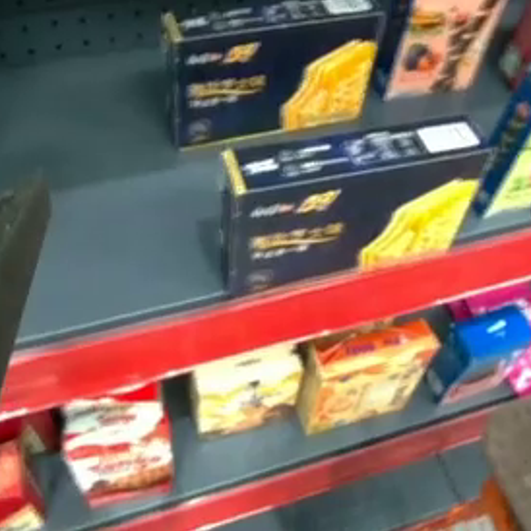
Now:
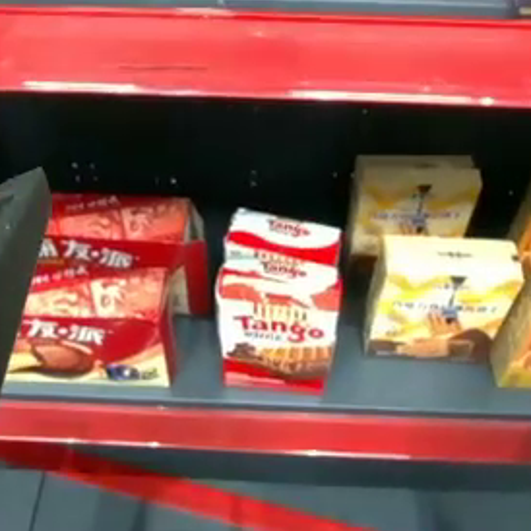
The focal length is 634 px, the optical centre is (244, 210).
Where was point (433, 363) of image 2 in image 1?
[255, 431]
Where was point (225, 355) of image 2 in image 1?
[86, 492]
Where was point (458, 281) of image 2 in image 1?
[254, 384]
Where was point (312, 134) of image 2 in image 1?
hidden
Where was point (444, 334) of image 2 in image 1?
[257, 413]
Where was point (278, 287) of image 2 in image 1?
[116, 437]
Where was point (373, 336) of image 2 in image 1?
[202, 429]
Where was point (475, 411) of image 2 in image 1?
[293, 462]
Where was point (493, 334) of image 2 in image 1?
[293, 402]
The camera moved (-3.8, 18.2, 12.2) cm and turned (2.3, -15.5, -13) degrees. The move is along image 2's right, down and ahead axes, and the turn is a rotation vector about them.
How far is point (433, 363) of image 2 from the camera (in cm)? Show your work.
Same point in image 1: (255, 431)
Lens distortion: small
Without the rotation = (255, 431) rotated by (-2.3, 15.5, 13) degrees = (375, 484)
Shift in y = 484 − 363 = 121 px
Pixels from centre = 484 − 210 = 274 px
Depth = (focal length × move down − pixels from centre × move ahead) ÷ shift = (634 × 18.2 − 274 × 12.2) ÷ 121 = (11538.8 − 3342.8) ÷ 121 = 8196 ÷ 121 = 67.7 cm
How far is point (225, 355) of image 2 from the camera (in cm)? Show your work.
Same point in image 1: (86, 492)
Lens distortion: small
Without the rotation = (86, 492) rotated by (-2.3, 15.5, 13) degrees = (198, 487)
Shift in y = 487 − 355 = 132 px
Pixels from centre = 487 − 210 = 277 px
Depth = (focal length × move down − pixels from centre × move ahead) ÷ shift = (634 × 18.2 − 277 × 12.2) ÷ 132 = (11538.8 − 3379.4) ÷ 132 = 8159.4 ÷ 132 = 61.8 cm
